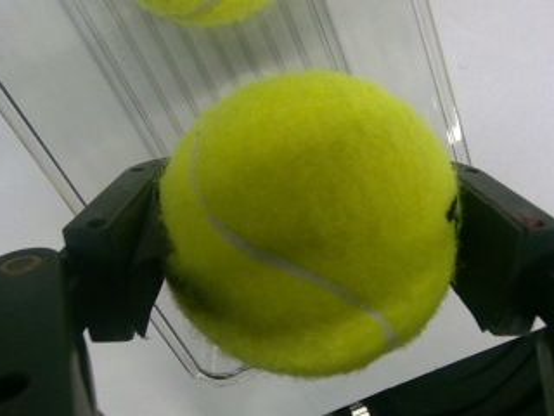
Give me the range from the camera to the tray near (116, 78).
Close to 5.9 inches.
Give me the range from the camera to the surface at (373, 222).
Close to 3.0 inches.
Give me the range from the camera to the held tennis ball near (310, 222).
Close to 3.0 inches.
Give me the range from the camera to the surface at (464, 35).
Close to 6.8 inches.
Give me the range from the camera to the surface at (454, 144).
Close to 6.8 inches.
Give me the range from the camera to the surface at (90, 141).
Close to 5.8 inches.
